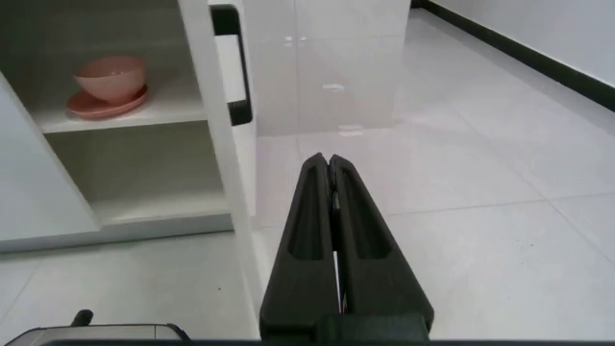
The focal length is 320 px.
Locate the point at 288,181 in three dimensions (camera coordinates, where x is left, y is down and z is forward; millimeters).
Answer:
(56, 23, 1087)

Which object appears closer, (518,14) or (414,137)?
(414,137)

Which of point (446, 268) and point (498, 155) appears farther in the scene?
point (498, 155)

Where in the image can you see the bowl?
(111, 75)

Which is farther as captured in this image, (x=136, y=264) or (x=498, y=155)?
(x=498, y=155)

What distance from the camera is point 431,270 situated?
2.772ft

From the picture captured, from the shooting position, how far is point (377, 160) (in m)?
1.172

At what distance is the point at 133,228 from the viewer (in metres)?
0.886

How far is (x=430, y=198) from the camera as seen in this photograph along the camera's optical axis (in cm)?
103.6

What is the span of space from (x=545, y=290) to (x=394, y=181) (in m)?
0.510

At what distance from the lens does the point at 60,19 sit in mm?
872

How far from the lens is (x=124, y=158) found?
93.9 centimetres

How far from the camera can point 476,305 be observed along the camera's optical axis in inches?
30.67

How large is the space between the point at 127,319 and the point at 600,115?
198.4cm

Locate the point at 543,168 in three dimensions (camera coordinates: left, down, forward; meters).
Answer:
(-0.885, -0.023, 1.144)

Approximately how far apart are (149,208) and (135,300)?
23.1cm

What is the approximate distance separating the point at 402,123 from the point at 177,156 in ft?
3.025

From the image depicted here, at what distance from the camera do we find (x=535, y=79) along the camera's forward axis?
5.486 ft
